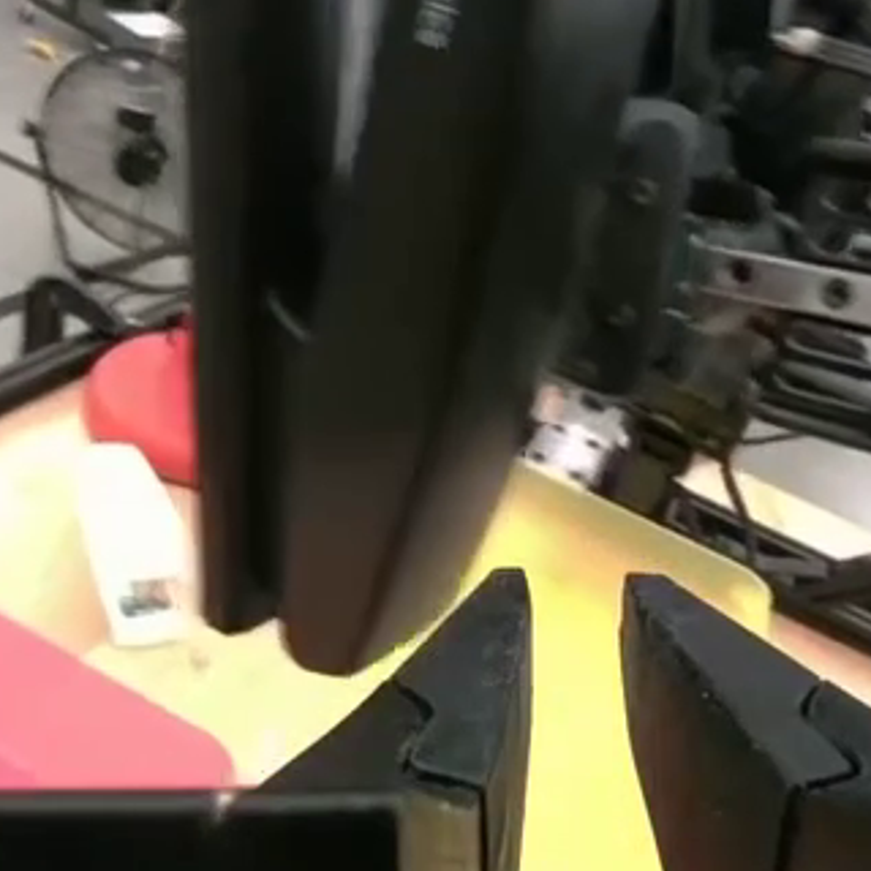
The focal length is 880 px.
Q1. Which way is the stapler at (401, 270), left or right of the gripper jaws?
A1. left

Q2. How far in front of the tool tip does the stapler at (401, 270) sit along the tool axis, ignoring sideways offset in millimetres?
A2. 22

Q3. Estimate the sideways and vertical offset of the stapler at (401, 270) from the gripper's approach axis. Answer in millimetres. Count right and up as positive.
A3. [-22, 37]

